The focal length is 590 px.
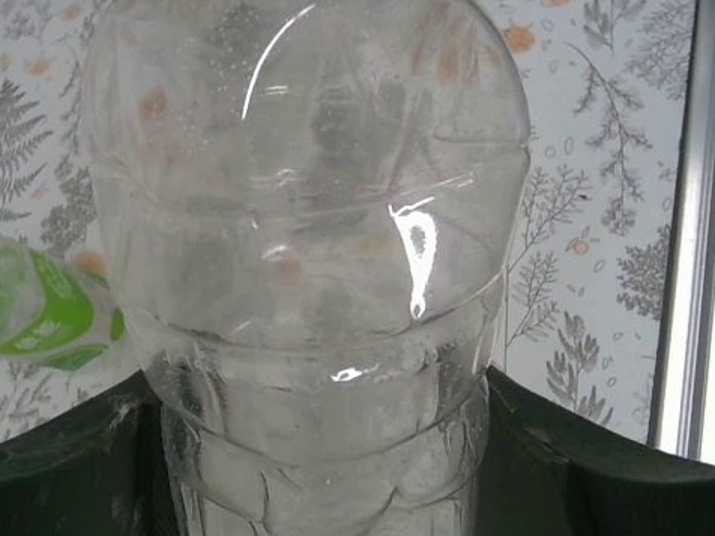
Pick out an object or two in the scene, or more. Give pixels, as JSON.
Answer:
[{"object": "colourless bottle", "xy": [310, 216]}]

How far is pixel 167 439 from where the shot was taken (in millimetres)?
113

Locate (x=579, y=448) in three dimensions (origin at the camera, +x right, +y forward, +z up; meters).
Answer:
(0.031, 0.085, -0.026)

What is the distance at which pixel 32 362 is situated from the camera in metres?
0.339

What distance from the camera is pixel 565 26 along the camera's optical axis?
0.384m

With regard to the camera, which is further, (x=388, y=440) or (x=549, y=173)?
(x=549, y=173)

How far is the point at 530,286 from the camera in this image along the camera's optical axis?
13.51 inches

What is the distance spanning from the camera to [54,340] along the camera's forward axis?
1.076 ft

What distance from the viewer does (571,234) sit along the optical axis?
1.135ft

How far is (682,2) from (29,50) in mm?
512

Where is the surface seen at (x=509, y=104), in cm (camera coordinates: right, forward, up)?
(9.4, 37.1, 10.1)

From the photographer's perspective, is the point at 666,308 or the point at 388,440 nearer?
the point at 388,440

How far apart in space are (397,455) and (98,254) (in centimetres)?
37.3

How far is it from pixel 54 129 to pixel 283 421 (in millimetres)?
457

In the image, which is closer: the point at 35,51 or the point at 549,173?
the point at 549,173

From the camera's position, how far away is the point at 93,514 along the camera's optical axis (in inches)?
3.09

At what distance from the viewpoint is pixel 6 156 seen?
479mm

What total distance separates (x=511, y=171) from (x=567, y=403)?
0.138 meters
